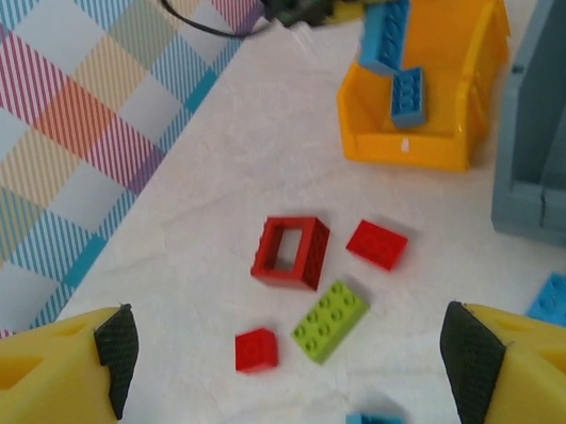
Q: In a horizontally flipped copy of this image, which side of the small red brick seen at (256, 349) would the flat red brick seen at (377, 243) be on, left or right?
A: Left
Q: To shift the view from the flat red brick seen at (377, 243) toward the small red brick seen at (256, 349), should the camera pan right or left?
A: Left
